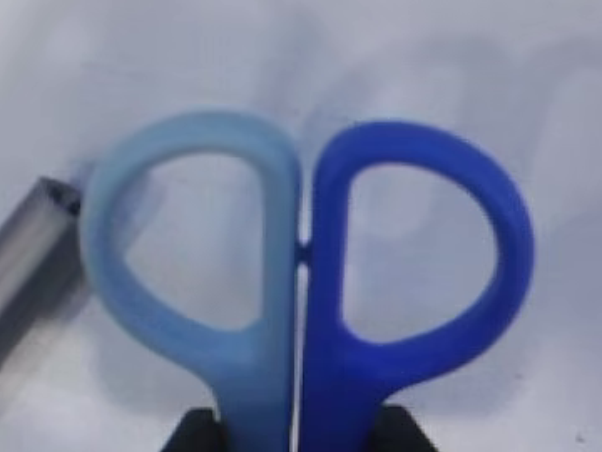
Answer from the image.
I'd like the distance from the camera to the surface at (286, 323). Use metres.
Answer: Around 0.107 metres
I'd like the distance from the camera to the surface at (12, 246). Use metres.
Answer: Around 0.127 metres
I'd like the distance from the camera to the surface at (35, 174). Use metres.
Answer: Around 0.130 metres
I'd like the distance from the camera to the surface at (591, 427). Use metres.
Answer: Around 0.139 metres
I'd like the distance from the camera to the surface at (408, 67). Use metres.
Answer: Around 0.125 metres
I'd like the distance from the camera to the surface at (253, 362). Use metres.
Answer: Around 0.108 metres
